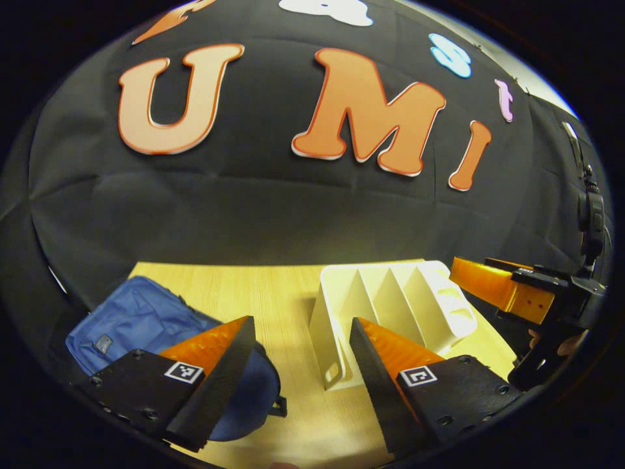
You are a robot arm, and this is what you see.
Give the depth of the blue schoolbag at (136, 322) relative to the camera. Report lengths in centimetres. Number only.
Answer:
26.8
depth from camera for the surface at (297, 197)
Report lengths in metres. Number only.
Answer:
0.506
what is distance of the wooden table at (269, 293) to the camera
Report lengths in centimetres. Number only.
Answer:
55.5
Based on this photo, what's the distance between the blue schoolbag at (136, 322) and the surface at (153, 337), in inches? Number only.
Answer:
2.3
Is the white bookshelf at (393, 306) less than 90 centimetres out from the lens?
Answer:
yes
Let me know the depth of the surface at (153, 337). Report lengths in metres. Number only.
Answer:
0.260
